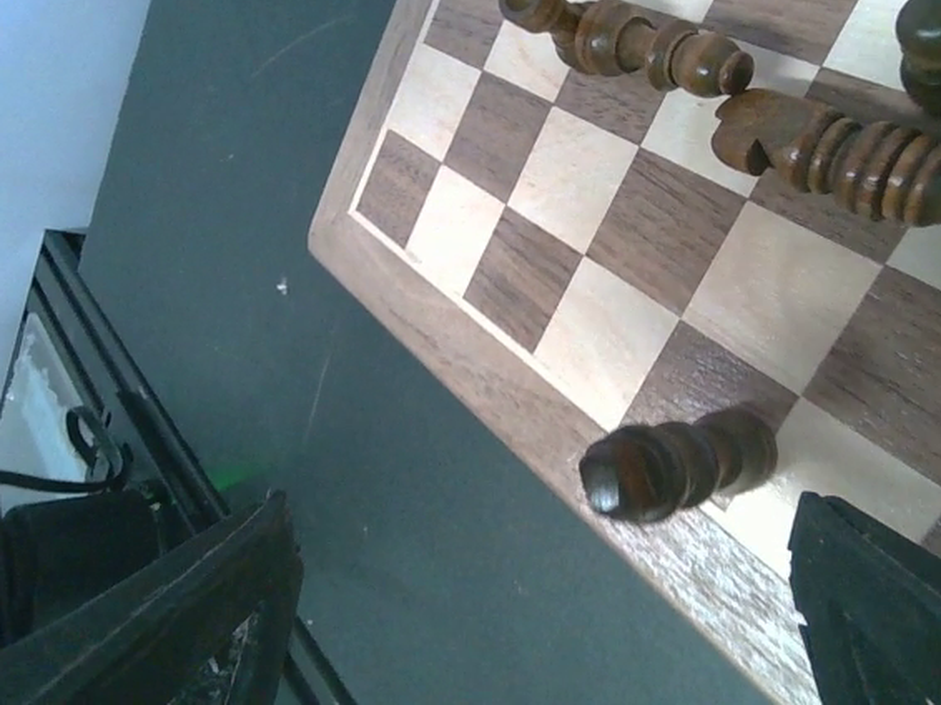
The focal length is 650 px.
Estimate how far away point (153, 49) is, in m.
0.408
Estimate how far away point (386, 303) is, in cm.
21.1
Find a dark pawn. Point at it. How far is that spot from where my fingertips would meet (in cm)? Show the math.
Where the fingertips would meet: at (544, 534), depth ≈ 9.6 cm
Dark pawn: at (644, 473), depth ≈ 9.7 cm
Ahead = object depth - fingertip depth = 9.7 - 9.6 = 0.1 cm
Right of the fingertips ≈ 1.5 cm
Down from the fingertips ≈ -0.9 cm
Total distance = √(ahead² + right² + down²) = √(0.1² + 1.5² + (-0.9)²) = 1.8 cm
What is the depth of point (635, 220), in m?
0.156
